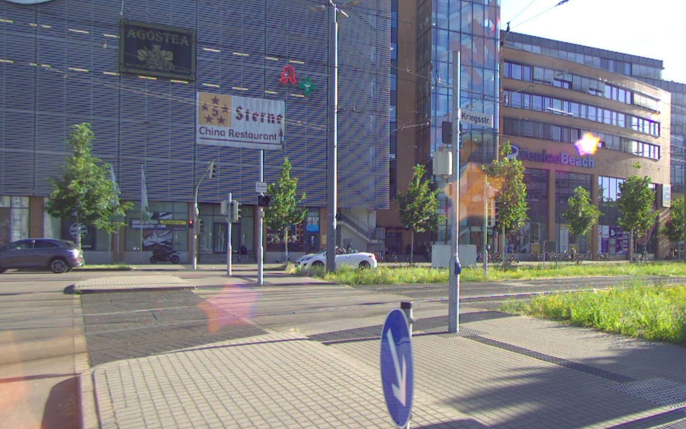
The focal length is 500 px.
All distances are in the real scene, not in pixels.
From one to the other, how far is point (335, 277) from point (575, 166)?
50331mm

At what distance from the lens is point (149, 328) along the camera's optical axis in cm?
835

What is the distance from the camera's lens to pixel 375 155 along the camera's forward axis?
1761 inches

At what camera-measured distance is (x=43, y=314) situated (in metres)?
9.82

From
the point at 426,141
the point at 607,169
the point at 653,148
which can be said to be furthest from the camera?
the point at 653,148

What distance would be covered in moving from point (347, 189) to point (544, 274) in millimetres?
24610

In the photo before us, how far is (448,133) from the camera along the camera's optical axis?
8.05 metres

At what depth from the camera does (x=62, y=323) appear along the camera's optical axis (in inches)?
347

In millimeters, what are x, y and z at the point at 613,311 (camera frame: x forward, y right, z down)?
(8331, 4749, 1641)

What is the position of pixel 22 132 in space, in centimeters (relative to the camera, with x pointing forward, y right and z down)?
(3705, -2259, -554)

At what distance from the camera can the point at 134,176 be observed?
38.8 m

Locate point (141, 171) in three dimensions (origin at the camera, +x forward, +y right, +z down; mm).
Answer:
(37420, -14625, -2917)

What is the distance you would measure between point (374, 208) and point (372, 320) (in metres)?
41.8

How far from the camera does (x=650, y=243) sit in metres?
68.5

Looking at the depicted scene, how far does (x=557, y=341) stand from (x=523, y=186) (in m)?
21.2

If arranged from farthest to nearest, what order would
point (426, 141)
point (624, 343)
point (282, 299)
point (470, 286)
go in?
point (426, 141) → point (470, 286) → point (282, 299) → point (624, 343)

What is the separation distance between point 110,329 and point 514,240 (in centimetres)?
5311

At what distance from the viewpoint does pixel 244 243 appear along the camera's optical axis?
42589 millimetres

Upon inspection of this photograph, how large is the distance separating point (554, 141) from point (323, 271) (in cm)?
4672

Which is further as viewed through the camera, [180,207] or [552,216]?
[552,216]

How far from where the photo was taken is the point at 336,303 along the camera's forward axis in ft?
38.6

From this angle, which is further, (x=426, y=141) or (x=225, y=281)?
(x=426, y=141)

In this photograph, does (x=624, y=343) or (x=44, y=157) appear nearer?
(x=624, y=343)
